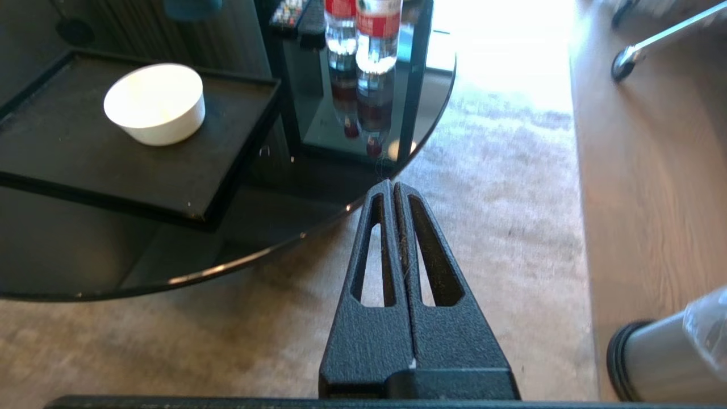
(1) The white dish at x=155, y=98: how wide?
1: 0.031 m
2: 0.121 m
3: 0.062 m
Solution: 2: 0.121 m
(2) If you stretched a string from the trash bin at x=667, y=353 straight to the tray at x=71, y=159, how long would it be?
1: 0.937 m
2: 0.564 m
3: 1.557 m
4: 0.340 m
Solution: 1: 0.937 m
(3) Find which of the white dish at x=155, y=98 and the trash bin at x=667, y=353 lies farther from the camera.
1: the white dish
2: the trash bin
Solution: 2: the trash bin
